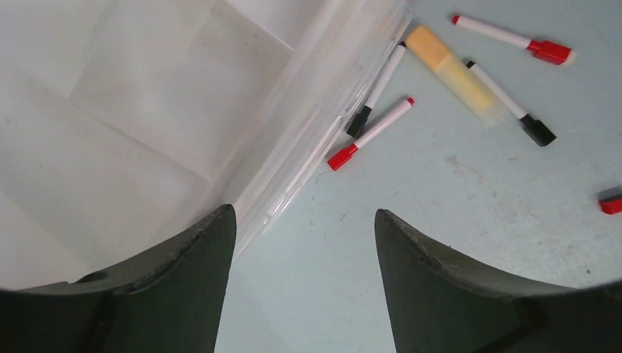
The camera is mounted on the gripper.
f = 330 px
The image puts the surface at [522, 209] at a depth of 32.1 centimetres.
Measured from the camera, the surface at [368, 255] is 35.3 centimetres away.
The surface at [498, 225] appears at a camera distance of 32.6 centimetres.
The range from the camera to the surface at [491, 27] is 30.7 centimetres.
Looking through the camera, the surface at [414, 14] is about 32.5 centimetres away.
